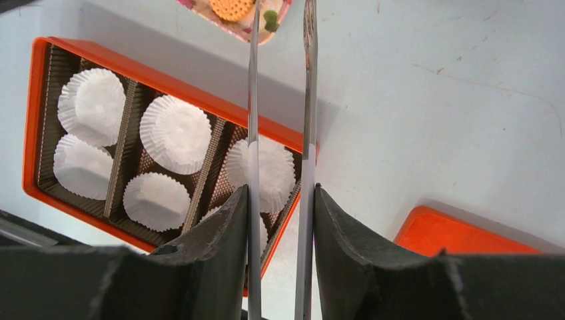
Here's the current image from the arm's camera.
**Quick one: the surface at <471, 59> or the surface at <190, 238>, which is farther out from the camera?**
surface at <471, 59>

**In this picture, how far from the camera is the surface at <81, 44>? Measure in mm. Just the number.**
315

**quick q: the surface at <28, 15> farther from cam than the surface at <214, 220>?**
Yes.

